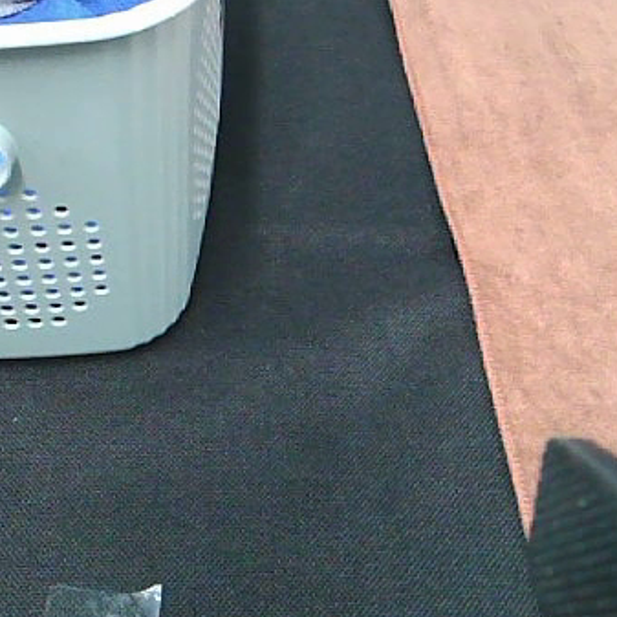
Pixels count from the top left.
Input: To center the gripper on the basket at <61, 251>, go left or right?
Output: Left.
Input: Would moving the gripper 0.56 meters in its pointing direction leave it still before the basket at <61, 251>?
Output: No.
